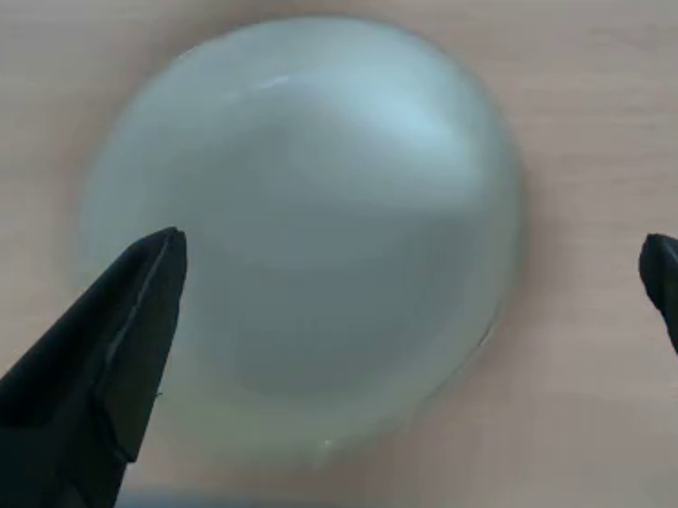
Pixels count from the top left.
[INFO] estimated depth of pixel x=529, y=19: 21.2 cm.
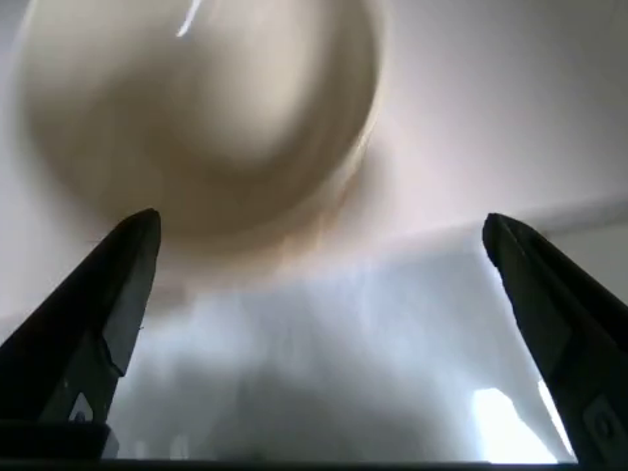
[INFO] estimated depth of pixel x=232, y=386: 61.6 cm.
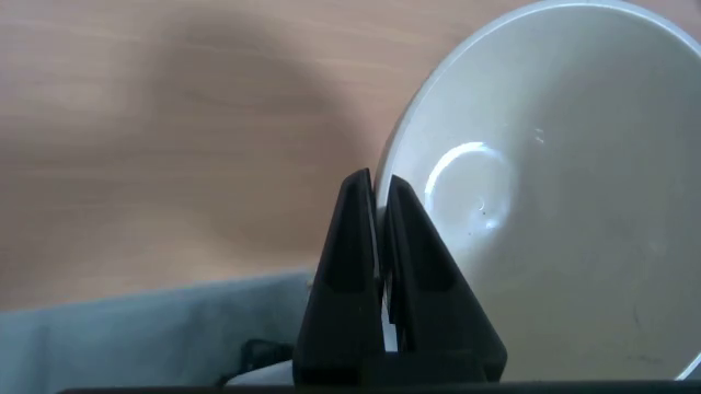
[INFO] estimated depth of the bowl at x=549, y=186: 15.9 cm.
